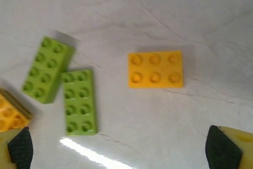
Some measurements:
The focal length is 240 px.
Query: How far past the fingertips, in the pointing direction, is the orange brick located at [154, 70]?
A. 0.505 metres B. 1.062 metres C. 0.114 metres D. 0.240 metres
Result: C. 0.114 metres
Query: You're trying to reach the orange brick located at [154, 70]. Move left or right?
A. right B. left
Result: A. right
